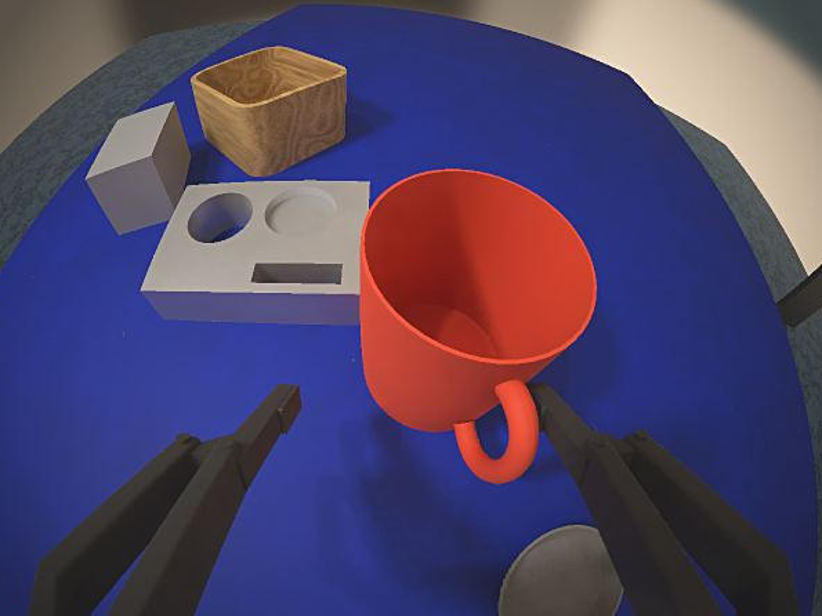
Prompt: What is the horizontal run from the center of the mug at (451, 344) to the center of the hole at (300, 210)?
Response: 4.7 in

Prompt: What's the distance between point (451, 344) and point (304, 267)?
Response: 3.8 in

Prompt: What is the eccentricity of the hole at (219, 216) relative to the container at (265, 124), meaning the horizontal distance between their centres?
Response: 6.3 in

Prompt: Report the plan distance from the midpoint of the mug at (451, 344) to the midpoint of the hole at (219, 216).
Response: 6.3 in

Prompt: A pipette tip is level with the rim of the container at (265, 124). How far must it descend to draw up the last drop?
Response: 2.5 in

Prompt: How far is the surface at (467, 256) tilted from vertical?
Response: 1 degree

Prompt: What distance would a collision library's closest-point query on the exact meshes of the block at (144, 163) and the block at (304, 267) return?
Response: 0.9 in

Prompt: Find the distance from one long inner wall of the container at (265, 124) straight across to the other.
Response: 3.9 in

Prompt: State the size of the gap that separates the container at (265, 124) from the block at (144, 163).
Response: 1.0 in

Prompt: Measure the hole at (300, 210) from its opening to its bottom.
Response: 0.3 in

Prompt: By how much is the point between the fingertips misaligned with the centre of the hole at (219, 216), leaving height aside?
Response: 6.5 in

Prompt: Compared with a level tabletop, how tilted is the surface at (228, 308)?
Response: 90 degrees

